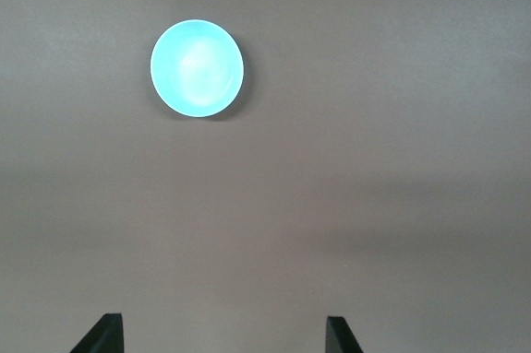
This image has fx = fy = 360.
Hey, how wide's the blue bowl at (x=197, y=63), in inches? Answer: 4.7 inches
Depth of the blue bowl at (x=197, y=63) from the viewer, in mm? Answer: 482 millimetres
